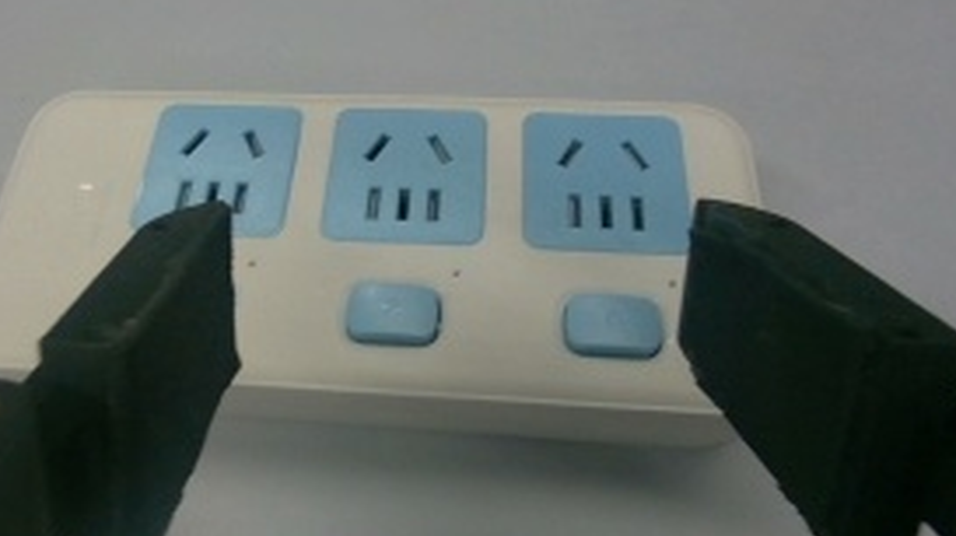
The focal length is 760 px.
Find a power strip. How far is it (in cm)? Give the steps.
Position in the image: (460, 229)
Edge pixels: (346, 419), (364, 100)
Span in pixels = √((364 − 346)² + (419 − 100)²) = 320 px
Actual span ≈ 7.1 cm
Depth = focal length × actual span ÷ span in pixels = 760 × 7.1 ÷ 320 = 16.9 cm
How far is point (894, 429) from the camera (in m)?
0.069
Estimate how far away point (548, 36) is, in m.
0.223
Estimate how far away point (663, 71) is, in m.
0.213
